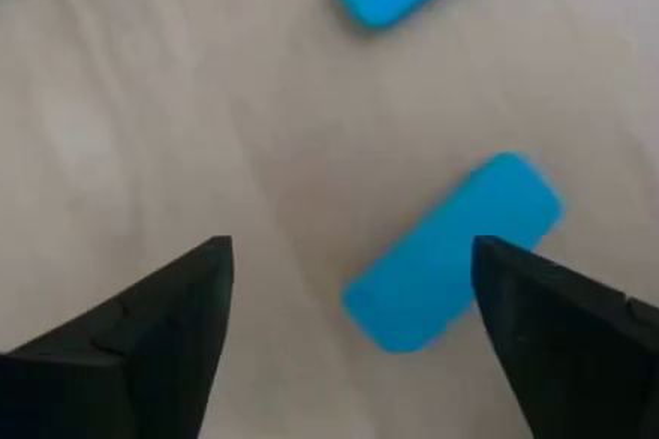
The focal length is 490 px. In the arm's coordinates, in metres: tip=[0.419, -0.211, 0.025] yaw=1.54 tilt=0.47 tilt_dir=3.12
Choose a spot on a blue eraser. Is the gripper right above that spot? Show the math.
Blue eraser: at (403, 301)
Going straight down, the gripper lands at: (345, 250)
Gap right in the picture ≈ 0.014 m
Gap up in the picture ≈ -0.013 m
Picture right, in the arm's axes = (cos(yaw), sin(yaw)) = (cos(1.54), sin(1.54)) = (0.031, 1.000)
Picture up, in the arm's axes = (-sin(yaw), cos(yaw)) = (-1.000, 0.031)
Move = gap right × picture right + gap up × picture up = 0.014 × (0.031, 1.000) + (-0.013) × (-1.000, 0.031) = (0.013, 0.014) m
Goal = tip + move = (0.419, -0.211) + (0.013, 0.014) = (0.432, -0.197) m
Distance to move = √(0.013² + 0.014²) = 0.019 m
Lined up (within 0.02 m)? 0.019 < 0.02, so yes
